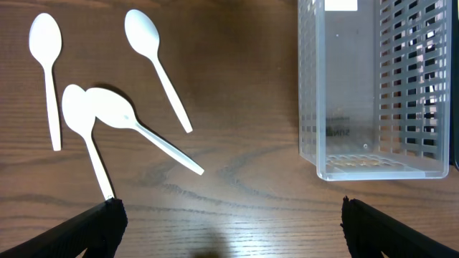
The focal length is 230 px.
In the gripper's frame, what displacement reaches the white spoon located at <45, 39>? 8.9 in to the left, then 1.8 in up, then 9.0 in forward
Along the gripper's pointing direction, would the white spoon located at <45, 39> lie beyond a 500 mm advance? nope
